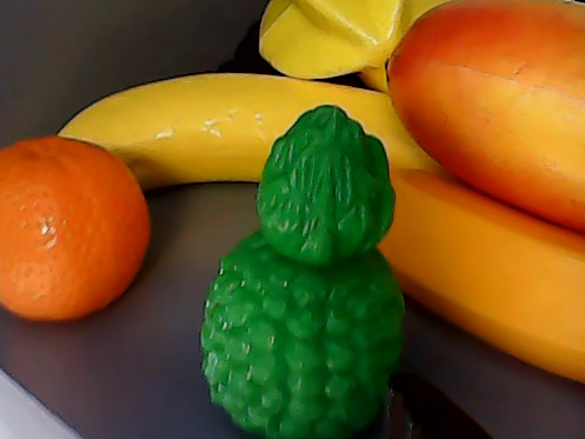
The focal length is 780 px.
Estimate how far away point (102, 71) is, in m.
0.294
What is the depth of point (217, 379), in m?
0.159
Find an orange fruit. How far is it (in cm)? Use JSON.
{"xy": [59, 206], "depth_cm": 19.9}
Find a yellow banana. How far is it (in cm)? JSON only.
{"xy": [200, 128], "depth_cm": 26.2}
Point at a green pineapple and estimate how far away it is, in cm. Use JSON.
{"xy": [303, 328], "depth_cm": 14.5}
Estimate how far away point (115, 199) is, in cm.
20.7
